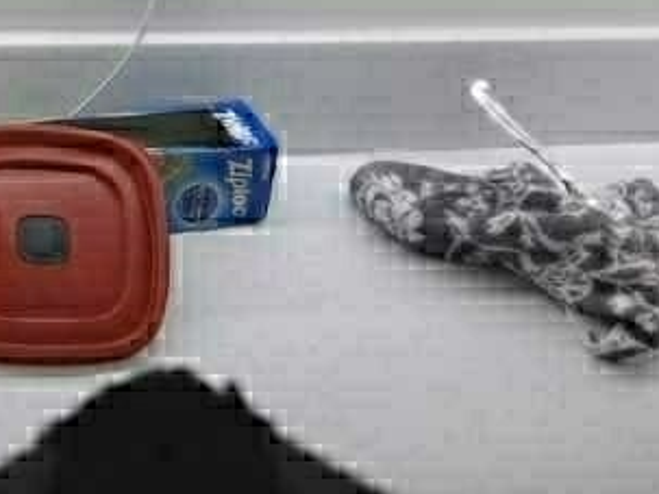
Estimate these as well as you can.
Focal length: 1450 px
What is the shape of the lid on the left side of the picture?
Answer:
The lid is square with rounded corners.
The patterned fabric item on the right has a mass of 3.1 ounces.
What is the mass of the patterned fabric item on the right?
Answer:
The patterned fabric item has a mass of 3.1 ounces.
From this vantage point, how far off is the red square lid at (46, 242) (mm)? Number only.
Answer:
781
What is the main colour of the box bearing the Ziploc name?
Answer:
Mostly blue
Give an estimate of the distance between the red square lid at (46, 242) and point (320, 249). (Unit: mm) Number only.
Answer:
182
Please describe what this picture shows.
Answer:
The picture shows a red lid in front of a blue Ziploc box on the left and a dark patterned fabric item on the right, all on a pale surface, with a black shape at the bottom edge.
